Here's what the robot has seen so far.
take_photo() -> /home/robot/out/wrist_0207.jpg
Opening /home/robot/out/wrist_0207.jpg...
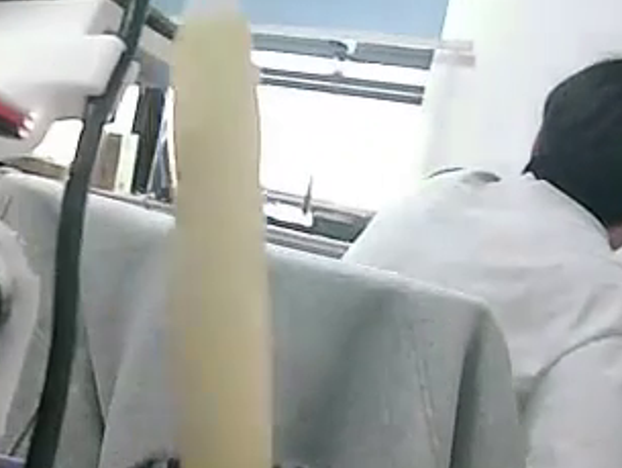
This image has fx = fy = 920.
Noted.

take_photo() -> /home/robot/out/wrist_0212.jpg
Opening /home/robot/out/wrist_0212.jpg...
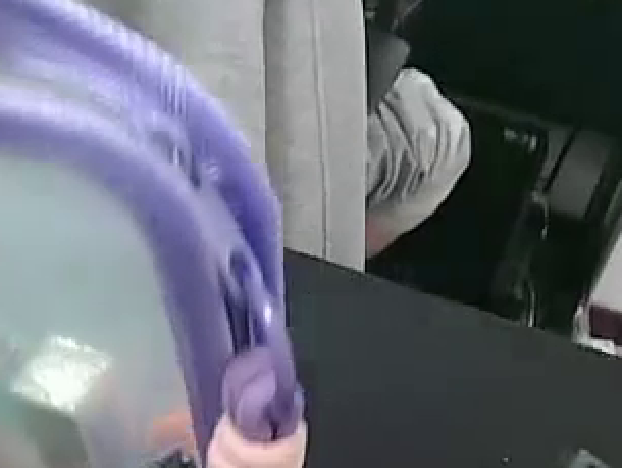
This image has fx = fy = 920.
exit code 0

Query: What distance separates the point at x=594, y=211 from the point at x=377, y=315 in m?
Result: 1.51
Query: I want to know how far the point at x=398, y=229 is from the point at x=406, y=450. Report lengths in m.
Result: 0.94
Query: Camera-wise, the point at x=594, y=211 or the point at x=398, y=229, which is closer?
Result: point at x=398, y=229
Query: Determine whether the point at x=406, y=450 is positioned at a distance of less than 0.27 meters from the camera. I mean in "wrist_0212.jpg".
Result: no
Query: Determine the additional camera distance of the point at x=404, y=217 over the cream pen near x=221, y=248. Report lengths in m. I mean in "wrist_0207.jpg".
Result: 0.90
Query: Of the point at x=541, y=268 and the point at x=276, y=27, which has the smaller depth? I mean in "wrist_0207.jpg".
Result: point at x=541, y=268
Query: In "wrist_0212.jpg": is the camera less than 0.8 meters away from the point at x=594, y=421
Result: yes
